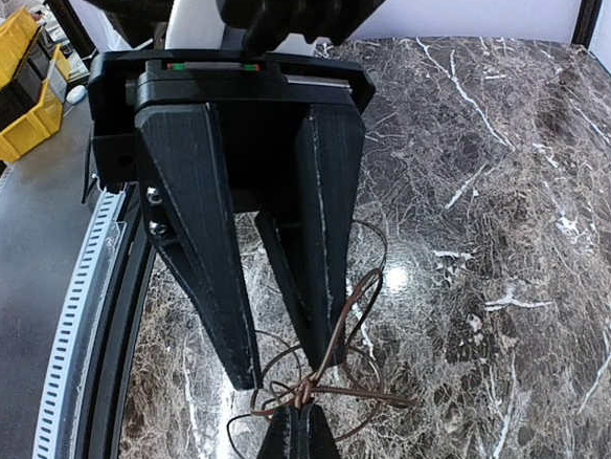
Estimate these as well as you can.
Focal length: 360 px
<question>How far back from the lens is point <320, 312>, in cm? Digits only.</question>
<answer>10.2</answer>
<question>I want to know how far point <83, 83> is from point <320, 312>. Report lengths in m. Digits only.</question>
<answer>0.854</answer>
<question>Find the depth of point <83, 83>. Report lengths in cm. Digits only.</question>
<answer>67.5</answer>
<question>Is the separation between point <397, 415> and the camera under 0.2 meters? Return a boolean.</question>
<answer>false</answer>
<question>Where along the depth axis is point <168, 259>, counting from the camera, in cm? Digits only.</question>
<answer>11.7</answer>
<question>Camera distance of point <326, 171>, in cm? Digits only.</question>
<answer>10.3</answer>
